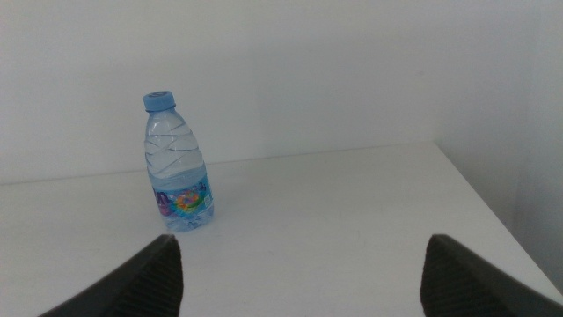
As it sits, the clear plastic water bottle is 0.156 metres tall.
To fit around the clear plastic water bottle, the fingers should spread 0.063 metres.
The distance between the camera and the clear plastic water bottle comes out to 0.446 metres.
